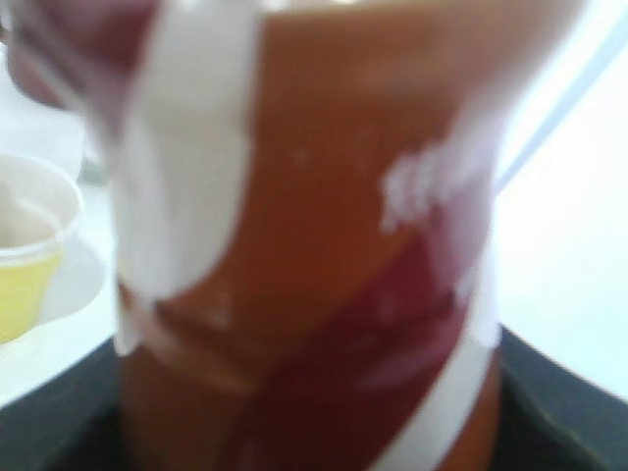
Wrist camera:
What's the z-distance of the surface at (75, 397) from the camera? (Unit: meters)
In camera coordinates, the surface at (75, 397) has a depth of 0.073 meters.

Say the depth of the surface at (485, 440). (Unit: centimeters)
Looking through the camera, the surface at (485, 440) is about 7.8 centimeters away.

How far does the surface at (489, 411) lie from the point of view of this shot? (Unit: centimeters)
The camera is separated from the surface at (489, 411) by 7.5 centimeters.

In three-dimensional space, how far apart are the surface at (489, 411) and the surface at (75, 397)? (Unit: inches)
The distance from the surface at (489, 411) to the surface at (75, 397) is 2.5 inches.

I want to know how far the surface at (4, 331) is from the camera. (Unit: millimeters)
The surface at (4, 331) lies at roughly 208 millimeters from the camera.

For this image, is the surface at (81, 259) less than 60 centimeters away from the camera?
Yep.

